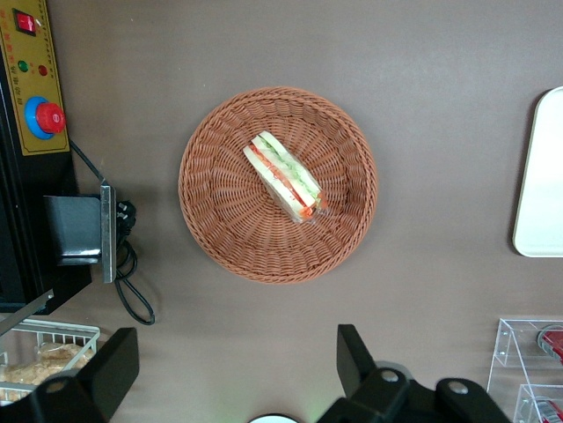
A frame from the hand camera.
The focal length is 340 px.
side shift to align with the basket at (x=233, y=218) = left: 6.8 centimetres
depth to the basket at (x=233, y=218) = 56.1 centimetres
